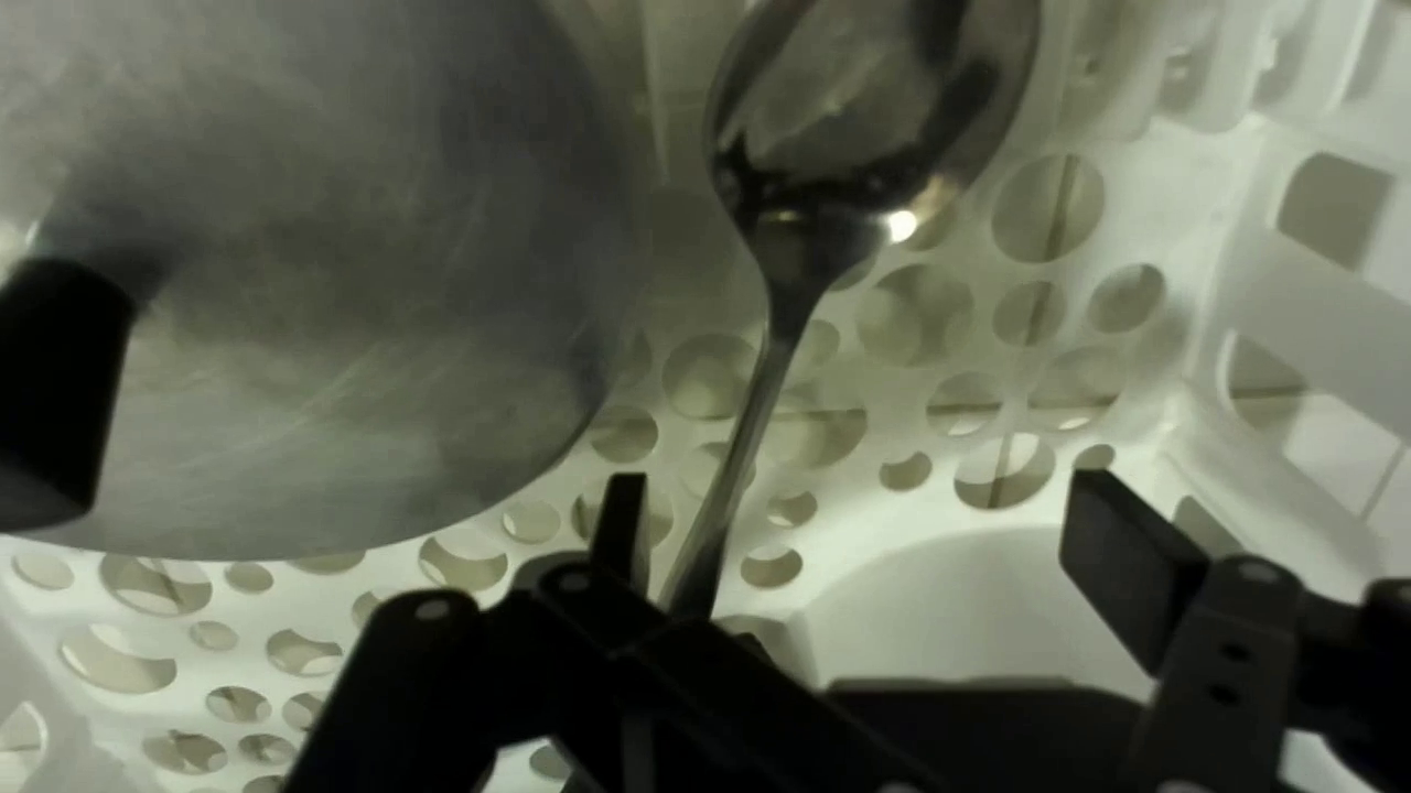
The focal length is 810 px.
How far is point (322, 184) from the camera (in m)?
0.11
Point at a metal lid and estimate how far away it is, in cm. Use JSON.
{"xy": [332, 332], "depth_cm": 12.1}
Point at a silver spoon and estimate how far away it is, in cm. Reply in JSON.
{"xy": [772, 364], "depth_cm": 17.7}
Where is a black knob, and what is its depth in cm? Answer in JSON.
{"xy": [51, 398], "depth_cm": 9.8}
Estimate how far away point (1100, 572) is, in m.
0.15
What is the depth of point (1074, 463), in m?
0.20
